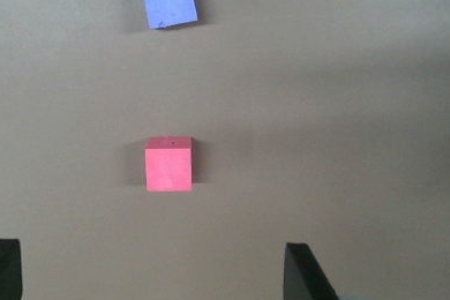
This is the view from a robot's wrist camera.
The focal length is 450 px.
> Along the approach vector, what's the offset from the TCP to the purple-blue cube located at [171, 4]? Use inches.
16.0 inches
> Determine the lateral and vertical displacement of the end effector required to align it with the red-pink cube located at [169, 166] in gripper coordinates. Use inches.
0.3 inches to the left / 2.5 inches down
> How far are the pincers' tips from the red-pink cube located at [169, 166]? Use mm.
429 millimetres
